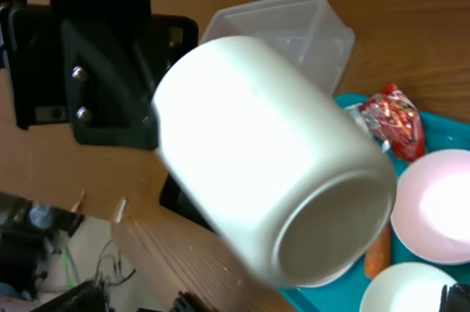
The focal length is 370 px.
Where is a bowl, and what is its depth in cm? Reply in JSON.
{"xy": [453, 207], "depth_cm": 40.8}
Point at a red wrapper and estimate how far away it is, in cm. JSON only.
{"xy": [389, 112], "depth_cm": 48.2}
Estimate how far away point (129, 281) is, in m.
2.46
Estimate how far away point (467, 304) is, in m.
0.08
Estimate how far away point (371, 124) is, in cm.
49.5
